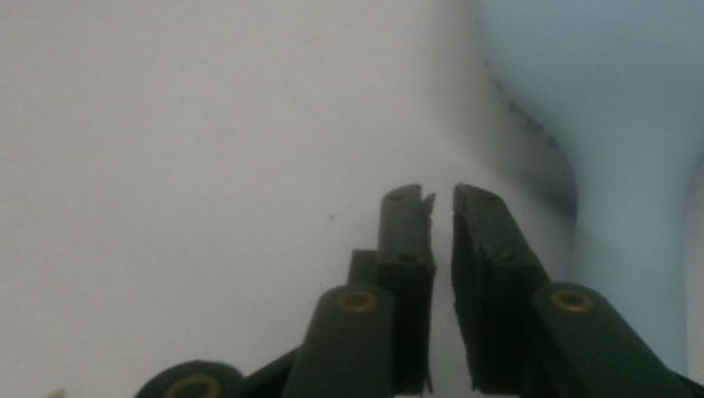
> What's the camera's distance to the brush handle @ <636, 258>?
8.2 centimeters
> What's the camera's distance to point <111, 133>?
15.5 centimeters
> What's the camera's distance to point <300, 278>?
13.2 centimeters
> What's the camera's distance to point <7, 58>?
17.0 centimeters
